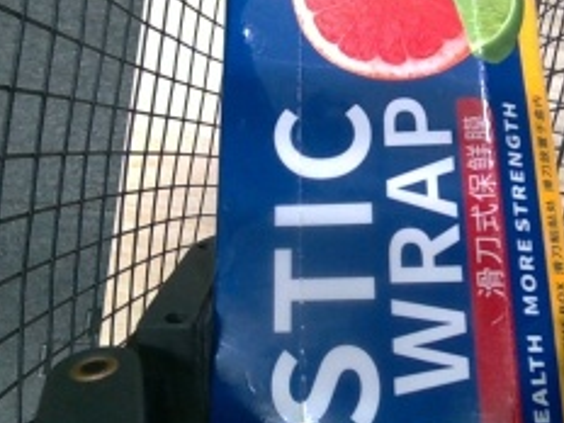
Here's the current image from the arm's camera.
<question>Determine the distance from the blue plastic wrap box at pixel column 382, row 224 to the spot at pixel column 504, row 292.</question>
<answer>Straight line: 1.7 centimeters.</answer>
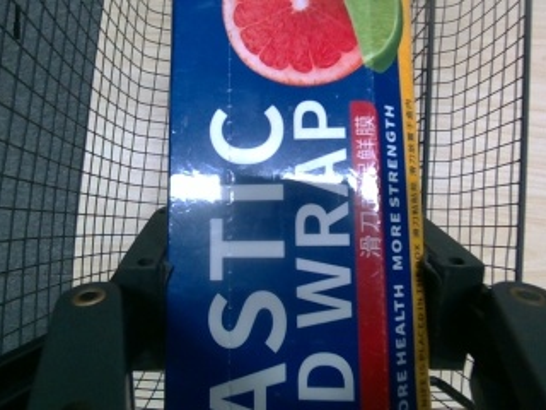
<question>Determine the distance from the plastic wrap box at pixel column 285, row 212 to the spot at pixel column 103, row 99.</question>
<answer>Straight line: 31.9 centimeters.</answer>
